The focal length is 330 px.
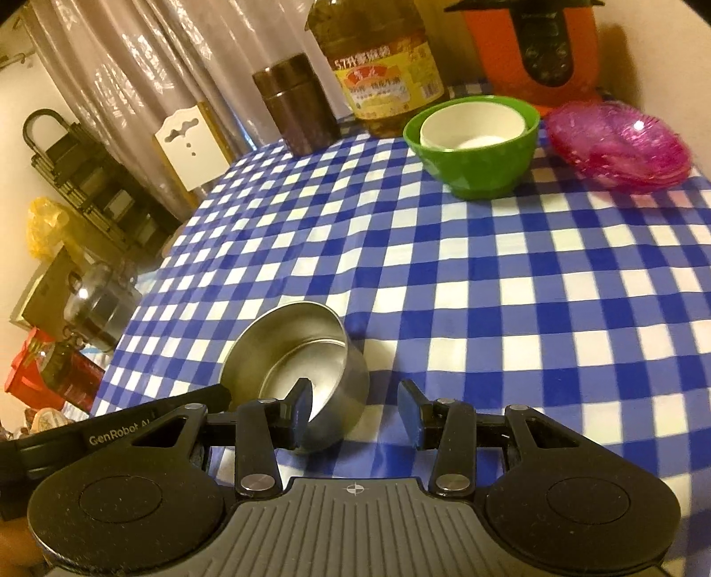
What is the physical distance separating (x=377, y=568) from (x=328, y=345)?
0.243 meters

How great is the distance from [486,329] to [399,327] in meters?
0.071

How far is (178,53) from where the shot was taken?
1.132 meters

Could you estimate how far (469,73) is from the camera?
53.1 cm

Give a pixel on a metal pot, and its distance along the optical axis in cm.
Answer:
[97,306], 83.2 cm

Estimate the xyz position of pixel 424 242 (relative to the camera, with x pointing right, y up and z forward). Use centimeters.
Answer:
(7.0, 6.4, 32.4)

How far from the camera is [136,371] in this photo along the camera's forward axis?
0.377m

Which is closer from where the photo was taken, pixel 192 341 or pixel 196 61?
pixel 192 341

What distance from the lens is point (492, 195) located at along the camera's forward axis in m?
0.319

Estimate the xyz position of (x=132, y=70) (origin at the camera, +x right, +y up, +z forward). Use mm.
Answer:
(-1249, 1323, 1183)

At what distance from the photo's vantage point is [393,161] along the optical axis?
455mm

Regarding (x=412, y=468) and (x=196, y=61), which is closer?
(x=412, y=468)

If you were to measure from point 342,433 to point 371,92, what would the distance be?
0.476m

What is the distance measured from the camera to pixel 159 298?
0.468m

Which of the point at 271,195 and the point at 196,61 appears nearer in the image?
the point at 271,195

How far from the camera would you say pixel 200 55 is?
45.83 inches

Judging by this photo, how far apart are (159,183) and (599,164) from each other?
2408 mm

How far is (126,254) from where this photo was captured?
5.947ft
